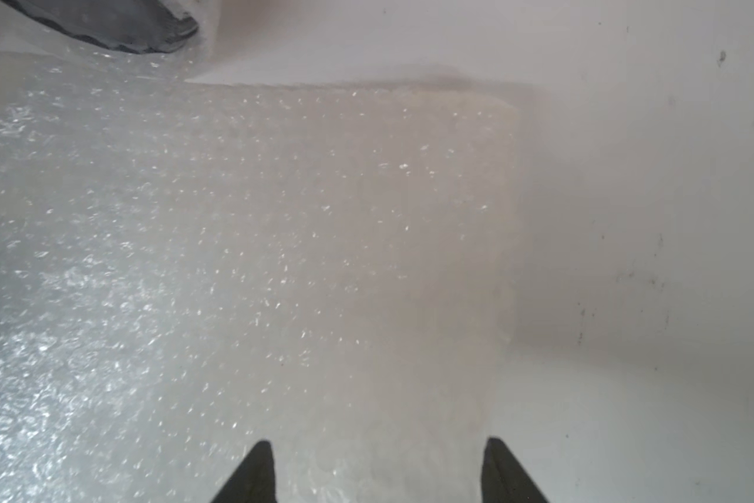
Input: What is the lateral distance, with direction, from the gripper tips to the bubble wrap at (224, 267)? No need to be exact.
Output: Left by 8 cm.
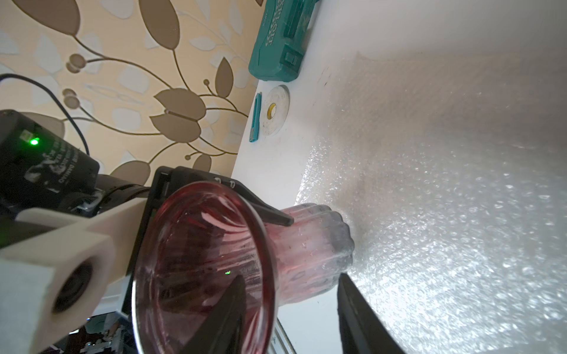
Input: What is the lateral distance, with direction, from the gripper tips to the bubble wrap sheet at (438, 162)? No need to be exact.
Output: Right by 17 cm.
